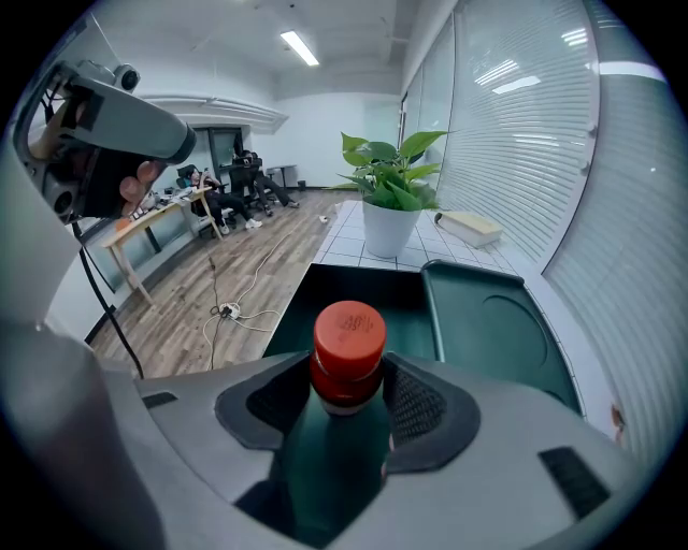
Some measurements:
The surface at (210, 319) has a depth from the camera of 101 cm.
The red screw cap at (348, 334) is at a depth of 8 cm.
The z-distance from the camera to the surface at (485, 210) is 60 cm.
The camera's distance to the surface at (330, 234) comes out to 37 cm.
